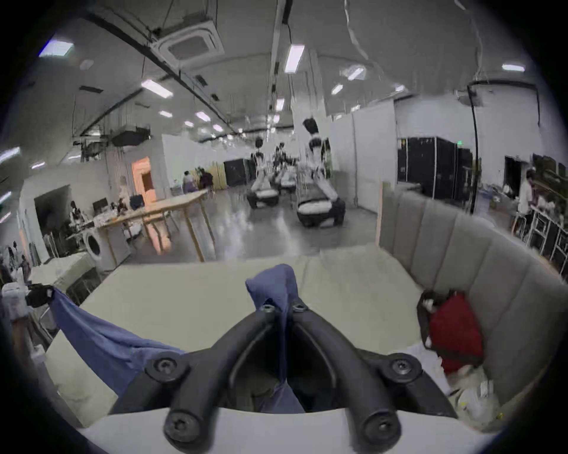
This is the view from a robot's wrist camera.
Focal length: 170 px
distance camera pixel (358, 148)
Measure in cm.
Maybe 261.7cm.
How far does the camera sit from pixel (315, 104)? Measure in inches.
Roughly 181.4in.
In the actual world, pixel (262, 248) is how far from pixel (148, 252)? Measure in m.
They're about 2.085m apart.
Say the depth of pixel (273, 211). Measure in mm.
It's about 3471mm away.
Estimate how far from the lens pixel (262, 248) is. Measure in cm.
It's roughly 210.3cm from the lens.
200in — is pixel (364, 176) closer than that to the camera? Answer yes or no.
yes
